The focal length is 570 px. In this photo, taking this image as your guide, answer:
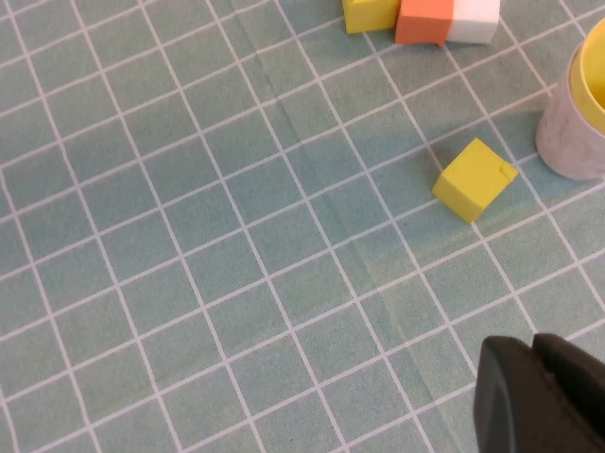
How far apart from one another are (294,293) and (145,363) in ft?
0.358

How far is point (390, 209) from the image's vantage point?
402 millimetres

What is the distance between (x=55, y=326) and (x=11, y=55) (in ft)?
0.713

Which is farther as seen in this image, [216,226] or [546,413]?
[216,226]

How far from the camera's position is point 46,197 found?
1.368 ft

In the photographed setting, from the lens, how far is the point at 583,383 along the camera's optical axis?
3.71 inches

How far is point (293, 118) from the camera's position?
0.423 m

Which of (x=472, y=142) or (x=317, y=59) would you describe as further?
(x=317, y=59)

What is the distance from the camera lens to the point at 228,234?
15.87 inches

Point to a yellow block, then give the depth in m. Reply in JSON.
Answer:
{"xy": [475, 178], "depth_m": 0.367}

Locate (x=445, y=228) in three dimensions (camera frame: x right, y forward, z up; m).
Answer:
(0.097, 0.396, 0.003)

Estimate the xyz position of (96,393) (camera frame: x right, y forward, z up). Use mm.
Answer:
(-136, 380, -105)

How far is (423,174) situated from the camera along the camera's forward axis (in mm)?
407

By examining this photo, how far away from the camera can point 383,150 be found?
0.413 meters

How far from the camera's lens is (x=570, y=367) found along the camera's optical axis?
0.324 feet

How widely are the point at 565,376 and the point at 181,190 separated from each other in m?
0.347

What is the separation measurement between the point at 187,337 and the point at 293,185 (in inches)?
5.04
